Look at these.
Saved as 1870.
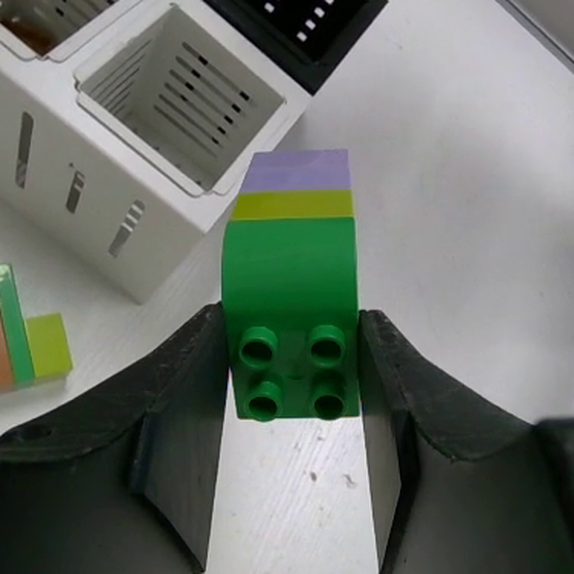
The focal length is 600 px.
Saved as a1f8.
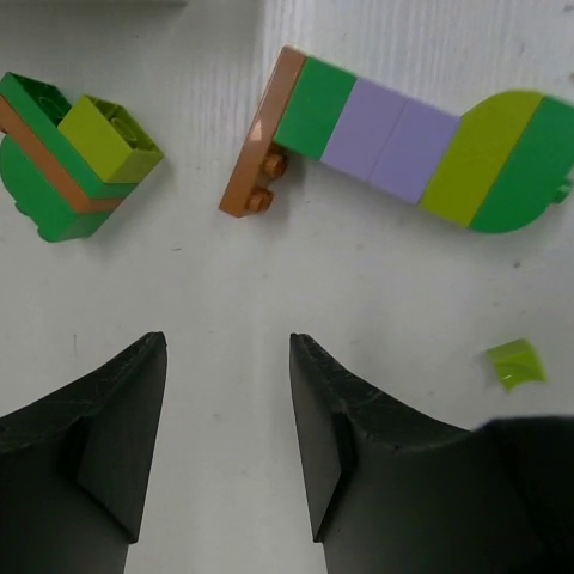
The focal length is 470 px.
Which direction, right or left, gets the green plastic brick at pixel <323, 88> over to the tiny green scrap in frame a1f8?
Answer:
right
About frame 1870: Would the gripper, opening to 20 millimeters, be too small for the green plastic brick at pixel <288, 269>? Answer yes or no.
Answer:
yes
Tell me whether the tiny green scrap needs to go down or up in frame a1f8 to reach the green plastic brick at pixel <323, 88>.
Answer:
up
